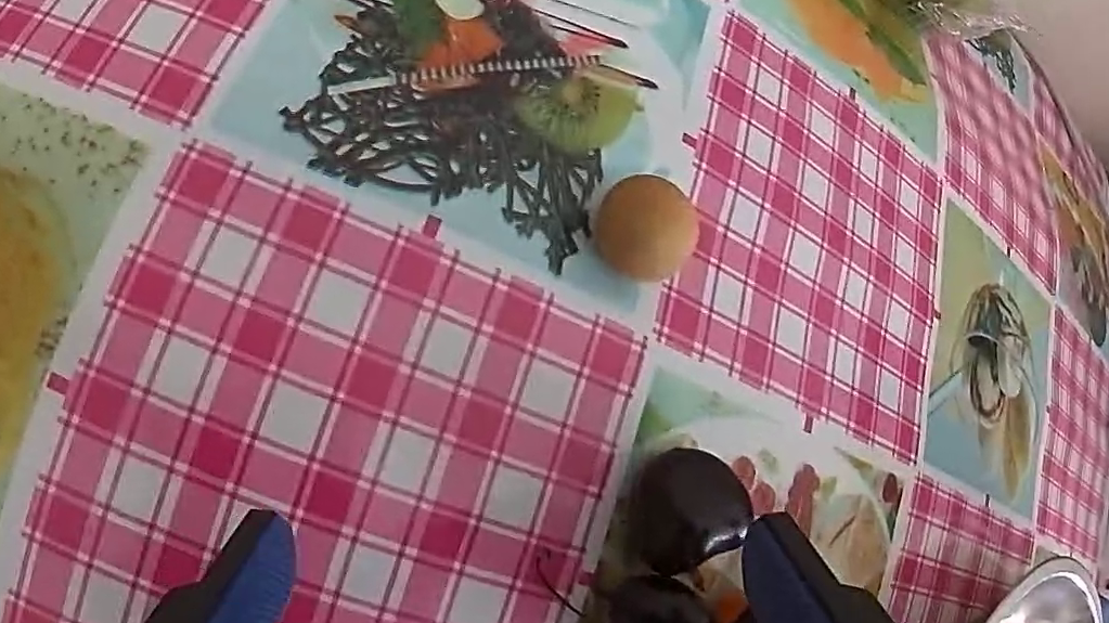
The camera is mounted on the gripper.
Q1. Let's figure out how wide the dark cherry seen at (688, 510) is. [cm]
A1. Approx. 2.9 centimeters.

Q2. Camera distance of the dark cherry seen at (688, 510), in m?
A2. Approx. 0.143 meters.

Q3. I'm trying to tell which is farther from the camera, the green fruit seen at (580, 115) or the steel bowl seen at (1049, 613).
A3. The steel bowl.

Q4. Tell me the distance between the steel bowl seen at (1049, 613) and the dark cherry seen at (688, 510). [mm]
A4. Approx. 249 millimeters.

